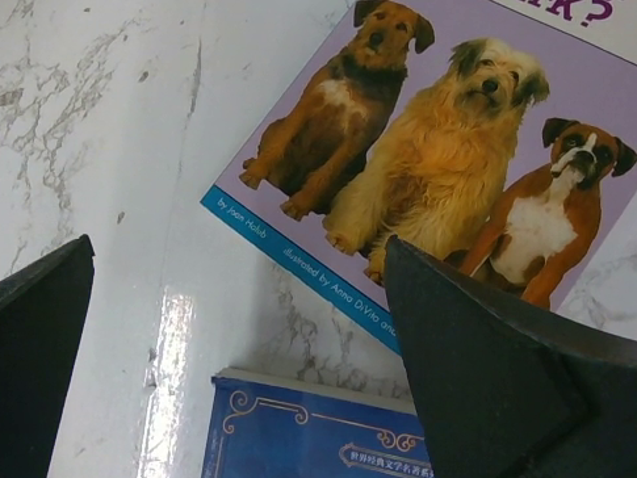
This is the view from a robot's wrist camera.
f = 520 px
(1) A scanner reads this picture one horizontal line at a time, beginning with the bottom line. Which of the pale blue book @ <443, 117> or the dark blue book @ <311, 444> does it reach first?
Solution: the dark blue book
(2) After a 180-degree roll of the camera about its lens axis, is the pale blue book @ <443, 117> pictured to the left or right of the dark blue book @ <311, 444>?
Solution: left
